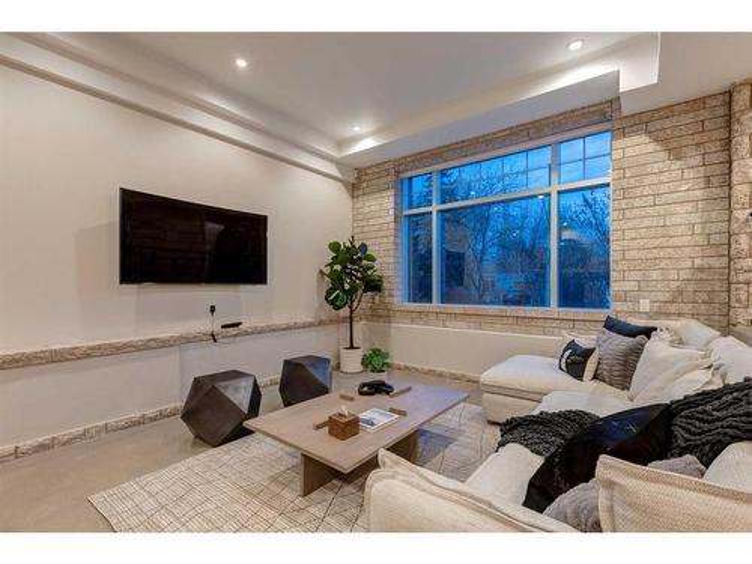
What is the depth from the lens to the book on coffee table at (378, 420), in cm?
207.2
